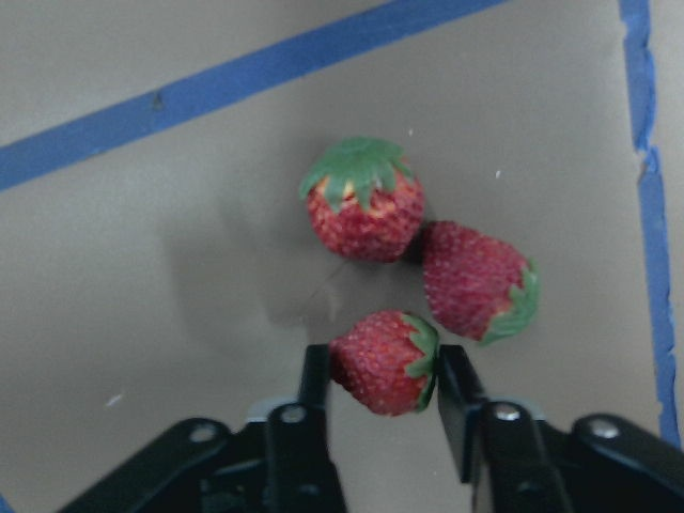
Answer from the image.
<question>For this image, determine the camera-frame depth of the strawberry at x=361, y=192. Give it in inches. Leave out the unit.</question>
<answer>4.8</answer>
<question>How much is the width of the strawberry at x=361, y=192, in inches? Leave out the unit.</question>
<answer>1.2</answer>
